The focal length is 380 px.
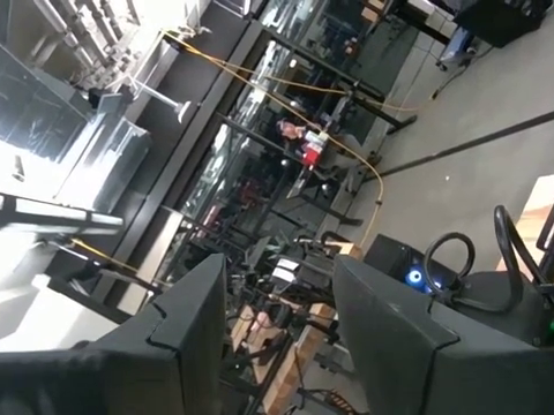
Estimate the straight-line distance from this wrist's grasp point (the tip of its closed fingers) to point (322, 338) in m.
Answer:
1.53

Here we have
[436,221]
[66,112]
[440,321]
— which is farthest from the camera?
[436,221]

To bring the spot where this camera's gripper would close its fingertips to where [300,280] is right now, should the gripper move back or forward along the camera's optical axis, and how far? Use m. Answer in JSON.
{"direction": "forward", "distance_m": 0.374}

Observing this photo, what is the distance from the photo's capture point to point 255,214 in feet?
14.95

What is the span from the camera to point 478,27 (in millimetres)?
3196

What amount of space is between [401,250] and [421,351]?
203.9cm

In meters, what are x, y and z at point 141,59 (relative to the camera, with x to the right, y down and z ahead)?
(-1.340, -1.464, 3.608)

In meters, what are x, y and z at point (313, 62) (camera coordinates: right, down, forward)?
(0.439, -1.775, 4.619)

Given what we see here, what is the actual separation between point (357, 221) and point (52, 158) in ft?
10.39

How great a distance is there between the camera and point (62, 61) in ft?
8.92

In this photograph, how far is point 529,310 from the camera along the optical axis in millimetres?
266

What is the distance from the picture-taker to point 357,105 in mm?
4843

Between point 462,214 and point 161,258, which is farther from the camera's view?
point 161,258

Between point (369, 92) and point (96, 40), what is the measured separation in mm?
3211

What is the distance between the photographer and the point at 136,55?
3.57 meters

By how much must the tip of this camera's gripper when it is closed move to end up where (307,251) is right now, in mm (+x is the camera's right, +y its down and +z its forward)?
(37, 43, 409)

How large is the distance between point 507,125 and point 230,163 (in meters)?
2.87

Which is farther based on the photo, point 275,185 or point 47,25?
point 275,185

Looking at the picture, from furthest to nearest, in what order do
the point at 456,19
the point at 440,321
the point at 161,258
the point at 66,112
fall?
the point at 161,258 → the point at 456,19 → the point at 66,112 → the point at 440,321

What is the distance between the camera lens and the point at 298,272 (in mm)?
500

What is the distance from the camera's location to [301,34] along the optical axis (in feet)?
15.09

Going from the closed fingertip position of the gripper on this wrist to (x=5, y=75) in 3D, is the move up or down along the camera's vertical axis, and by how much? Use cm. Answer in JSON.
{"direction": "up", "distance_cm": 64.2}

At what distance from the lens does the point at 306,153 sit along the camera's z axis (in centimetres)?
440.6

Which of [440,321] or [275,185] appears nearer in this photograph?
[440,321]

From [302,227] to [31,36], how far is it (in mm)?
3297

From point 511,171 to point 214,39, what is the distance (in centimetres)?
364.0

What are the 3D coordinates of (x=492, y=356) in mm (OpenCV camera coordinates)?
(28, 20, 51)
